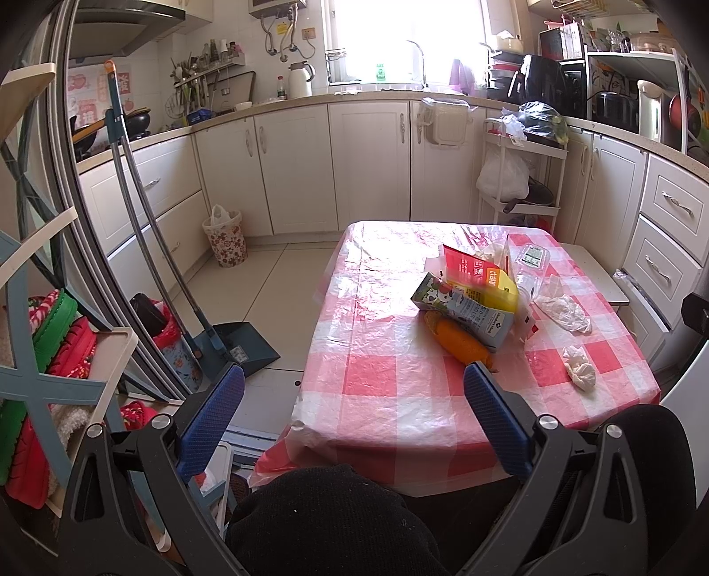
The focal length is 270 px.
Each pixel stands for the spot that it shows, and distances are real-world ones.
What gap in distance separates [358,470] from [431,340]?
0.174 metres

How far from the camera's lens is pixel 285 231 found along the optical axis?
1.429m

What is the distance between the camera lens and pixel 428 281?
13.03 inches

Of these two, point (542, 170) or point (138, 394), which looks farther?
point (542, 170)

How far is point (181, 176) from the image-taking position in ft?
3.558

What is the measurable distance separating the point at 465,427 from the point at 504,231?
0.489m

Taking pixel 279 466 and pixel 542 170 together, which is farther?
pixel 542 170

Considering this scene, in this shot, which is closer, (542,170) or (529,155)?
(529,155)

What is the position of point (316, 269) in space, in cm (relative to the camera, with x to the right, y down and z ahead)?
(-17.1, -8.4, 127.2)

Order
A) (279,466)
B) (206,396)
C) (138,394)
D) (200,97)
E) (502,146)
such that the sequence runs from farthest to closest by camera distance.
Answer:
(200,97) → (502,146) → (138,394) → (279,466) → (206,396)

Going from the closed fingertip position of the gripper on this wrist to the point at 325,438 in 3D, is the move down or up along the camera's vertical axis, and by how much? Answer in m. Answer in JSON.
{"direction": "down", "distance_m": 0.102}

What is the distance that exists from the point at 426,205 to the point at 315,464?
4.093ft

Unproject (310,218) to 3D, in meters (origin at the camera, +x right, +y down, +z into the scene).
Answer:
(-0.219, -0.355, 1.376)

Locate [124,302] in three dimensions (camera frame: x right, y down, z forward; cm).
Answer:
(-41.8, 2.8, 37.1)

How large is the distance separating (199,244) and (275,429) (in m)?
1.080

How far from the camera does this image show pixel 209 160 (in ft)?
3.895

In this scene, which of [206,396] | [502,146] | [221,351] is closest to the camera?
[206,396]

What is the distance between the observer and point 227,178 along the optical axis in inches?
49.17

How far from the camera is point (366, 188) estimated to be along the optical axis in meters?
1.255

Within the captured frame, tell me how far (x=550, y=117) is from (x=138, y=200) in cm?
169.9

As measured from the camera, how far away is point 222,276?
1277mm

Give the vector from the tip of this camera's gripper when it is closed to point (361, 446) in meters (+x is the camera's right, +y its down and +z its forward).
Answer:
(0.008, 0.108, 0.084)

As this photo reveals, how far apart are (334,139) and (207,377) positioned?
1103mm

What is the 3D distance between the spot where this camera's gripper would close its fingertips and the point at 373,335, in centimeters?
20.2

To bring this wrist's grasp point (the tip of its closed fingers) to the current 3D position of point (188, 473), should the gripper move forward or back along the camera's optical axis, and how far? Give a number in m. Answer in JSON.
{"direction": "back", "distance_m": 0.076}

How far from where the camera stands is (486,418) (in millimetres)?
84

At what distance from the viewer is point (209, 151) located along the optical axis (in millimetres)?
1160
